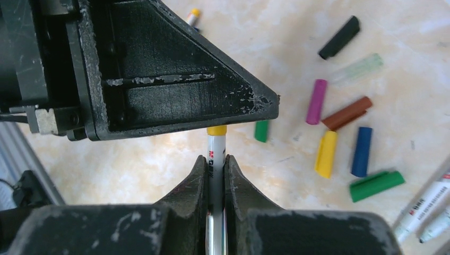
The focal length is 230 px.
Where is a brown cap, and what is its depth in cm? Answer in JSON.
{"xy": [341, 118], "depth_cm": 20.0}
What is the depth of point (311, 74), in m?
0.223
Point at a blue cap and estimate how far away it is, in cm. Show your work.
Location: (360, 164)
Edges: (358, 176), (364, 127)
Size in pixels = sqrt((364 - 358)**2 + (176 - 127)**2) = 49 px
Physical size ~ 4.1 cm
Depth = focal length * physical size / size in pixels = 230 * 4.1 / 49 = 19.2 cm
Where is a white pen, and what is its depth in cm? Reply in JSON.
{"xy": [416, 214], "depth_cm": 17.4}
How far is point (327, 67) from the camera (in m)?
0.217
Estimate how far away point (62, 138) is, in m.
0.393
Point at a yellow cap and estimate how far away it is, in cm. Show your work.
Location: (327, 146)
Edges: (321, 175), (330, 131)
Size in pixels = sqrt((330 - 321)**2 + (175 - 131)**2) = 45 px
Physical size ~ 4.1 cm
Depth = focal length * physical size / size in pixels = 230 * 4.1 / 45 = 21.0 cm
